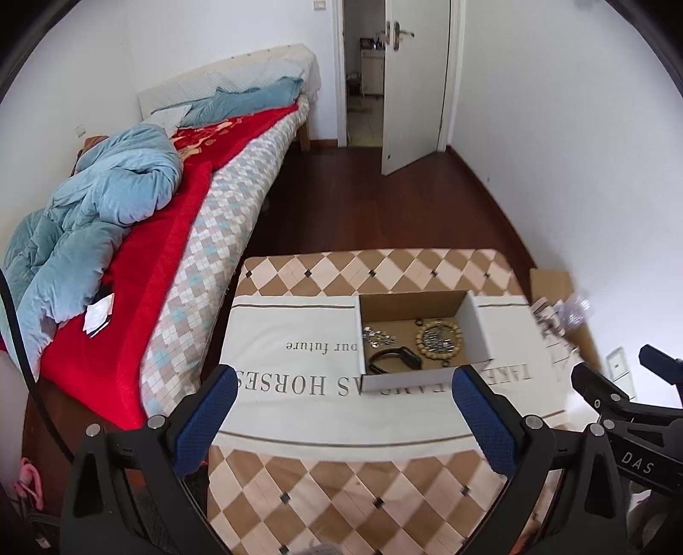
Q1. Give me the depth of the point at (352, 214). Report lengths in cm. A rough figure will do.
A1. 136

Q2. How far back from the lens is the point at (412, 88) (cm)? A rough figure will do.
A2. 128

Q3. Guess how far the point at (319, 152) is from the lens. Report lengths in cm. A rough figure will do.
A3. 193

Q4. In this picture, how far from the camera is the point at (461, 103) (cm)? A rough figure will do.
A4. 150

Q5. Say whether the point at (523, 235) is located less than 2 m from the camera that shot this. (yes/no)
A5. Yes

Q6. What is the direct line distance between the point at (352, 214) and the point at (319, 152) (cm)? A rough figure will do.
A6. 96

